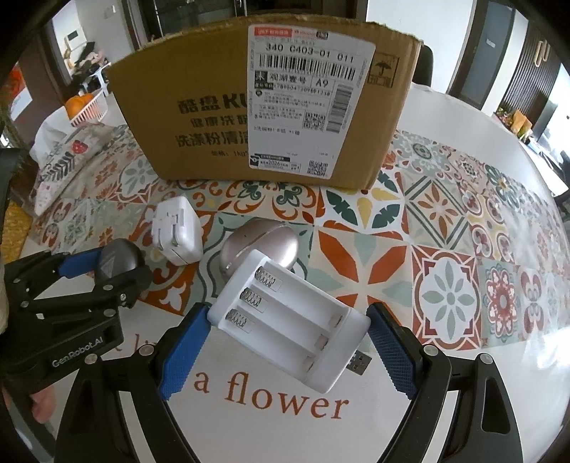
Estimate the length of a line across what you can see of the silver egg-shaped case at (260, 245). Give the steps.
Physical size ≈ 6.0 cm
Endpoints: (219, 255), (297, 238)
Size in pixels = √((297 − 219)² + (255 − 238)²) = 80 px
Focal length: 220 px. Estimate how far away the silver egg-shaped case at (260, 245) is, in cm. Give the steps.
Depth = focal length × physical size / size in pixels = 220 × 6.0 / 80 = 16.5 cm
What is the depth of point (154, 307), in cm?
16.2
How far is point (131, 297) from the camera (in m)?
0.126
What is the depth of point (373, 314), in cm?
10.2
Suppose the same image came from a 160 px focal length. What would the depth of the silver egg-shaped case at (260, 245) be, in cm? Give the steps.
Depth = focal length × physical size / size in pixels = 160 × 6.0 / 80 = 12.0 cm
